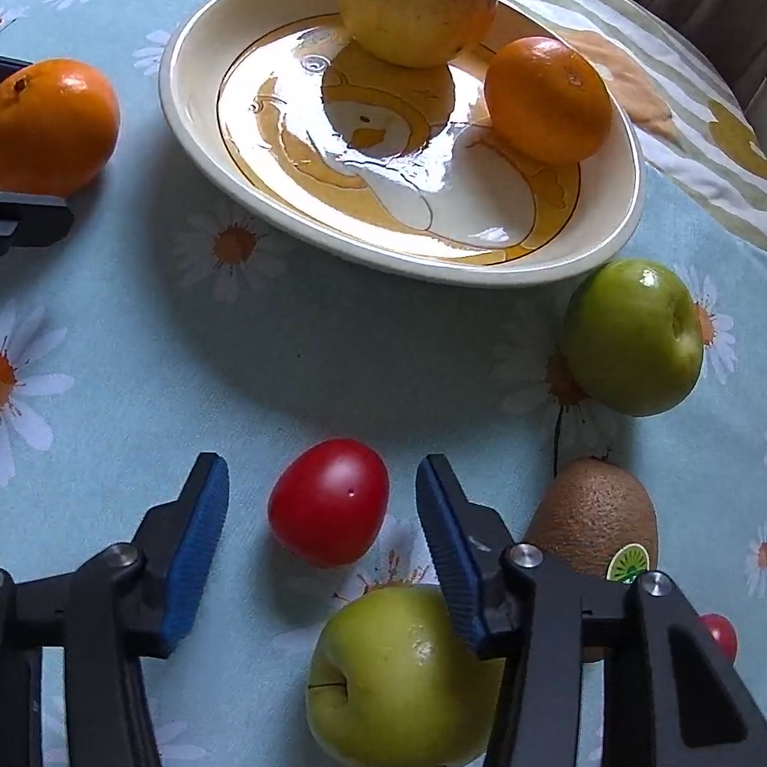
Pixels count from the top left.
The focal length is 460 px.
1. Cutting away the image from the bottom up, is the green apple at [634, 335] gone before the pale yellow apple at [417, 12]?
Yes.
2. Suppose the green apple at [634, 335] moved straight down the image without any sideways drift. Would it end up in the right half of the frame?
Yes.
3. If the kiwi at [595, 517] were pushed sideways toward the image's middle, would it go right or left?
Left.
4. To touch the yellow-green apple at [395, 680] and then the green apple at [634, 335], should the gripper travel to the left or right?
Right.
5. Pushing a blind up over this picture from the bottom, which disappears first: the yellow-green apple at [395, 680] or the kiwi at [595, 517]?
The yellow-green apple.
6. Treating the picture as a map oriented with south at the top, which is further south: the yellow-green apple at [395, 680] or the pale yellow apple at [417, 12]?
The pale yellow apple.
